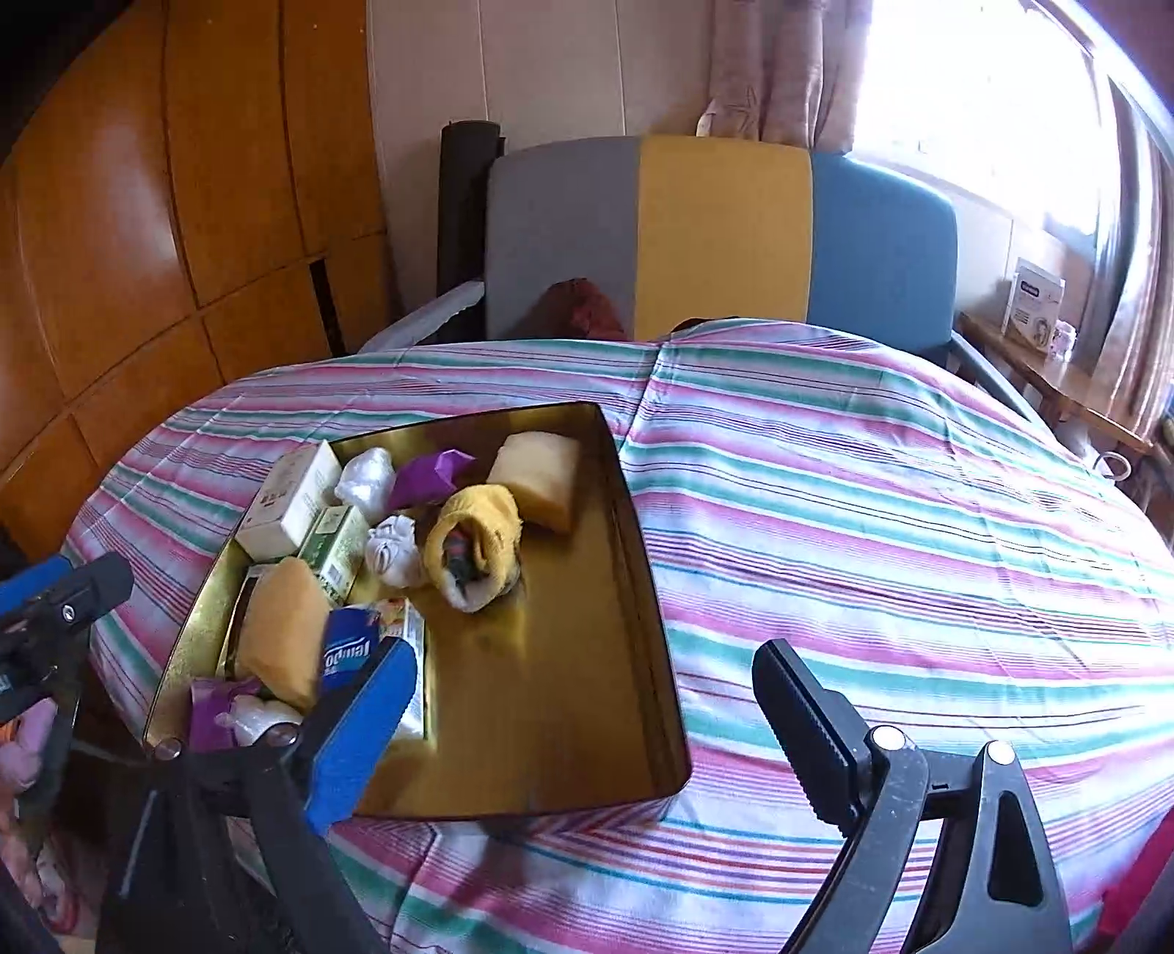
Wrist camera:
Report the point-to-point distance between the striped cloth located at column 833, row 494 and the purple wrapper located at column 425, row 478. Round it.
31 centimeters
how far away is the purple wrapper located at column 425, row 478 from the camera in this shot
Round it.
29 centimeters
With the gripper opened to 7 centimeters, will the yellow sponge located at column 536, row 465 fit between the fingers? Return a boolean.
true
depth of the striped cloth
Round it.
32 centimeters
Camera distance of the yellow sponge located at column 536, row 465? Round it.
29 centimeters
